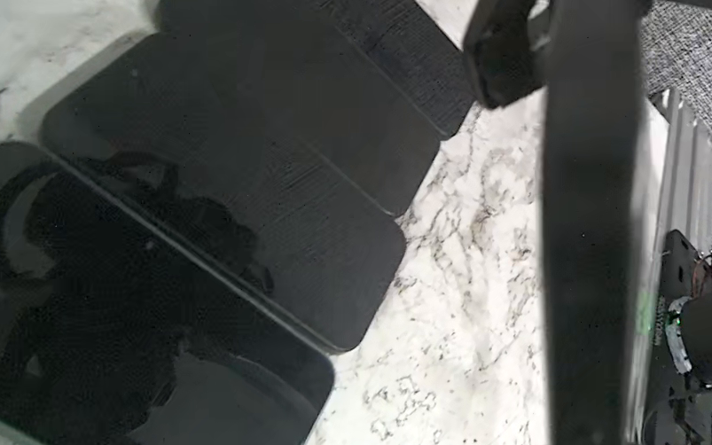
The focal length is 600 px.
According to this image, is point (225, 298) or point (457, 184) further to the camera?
point (457, 184)

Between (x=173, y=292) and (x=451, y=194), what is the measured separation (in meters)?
0.162

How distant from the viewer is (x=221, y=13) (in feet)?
1.036

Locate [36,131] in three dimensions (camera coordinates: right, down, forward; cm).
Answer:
(-10.8, -3.4, 27.0)

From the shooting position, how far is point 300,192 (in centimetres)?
30.6

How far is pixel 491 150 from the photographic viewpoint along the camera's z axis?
1.312 feet

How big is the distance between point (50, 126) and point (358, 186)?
0.123 metres

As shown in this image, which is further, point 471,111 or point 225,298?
point 471,111

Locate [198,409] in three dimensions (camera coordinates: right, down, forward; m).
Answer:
(-0.050, 0.061, 0.256)

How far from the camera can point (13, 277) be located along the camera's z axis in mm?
243

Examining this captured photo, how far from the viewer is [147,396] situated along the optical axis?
0.250m

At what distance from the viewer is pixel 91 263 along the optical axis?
0.255 meters

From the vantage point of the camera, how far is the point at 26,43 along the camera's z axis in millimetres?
280

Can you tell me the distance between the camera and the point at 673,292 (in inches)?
17.47

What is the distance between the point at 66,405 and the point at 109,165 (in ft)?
0.261

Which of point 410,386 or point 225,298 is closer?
point 225,298

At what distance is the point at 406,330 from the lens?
320 mm

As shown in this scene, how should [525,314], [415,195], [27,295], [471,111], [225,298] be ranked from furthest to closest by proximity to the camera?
[471,111] > [525,314] > [415,195] > [225,298] > [27,295]

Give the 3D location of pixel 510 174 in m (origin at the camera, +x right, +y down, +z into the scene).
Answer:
(0.105, -0.029, 0.403)

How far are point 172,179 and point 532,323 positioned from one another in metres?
0.210

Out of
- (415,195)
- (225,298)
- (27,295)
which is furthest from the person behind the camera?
(415,195)

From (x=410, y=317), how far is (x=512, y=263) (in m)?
0.086

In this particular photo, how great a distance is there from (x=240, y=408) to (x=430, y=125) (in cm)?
17.7
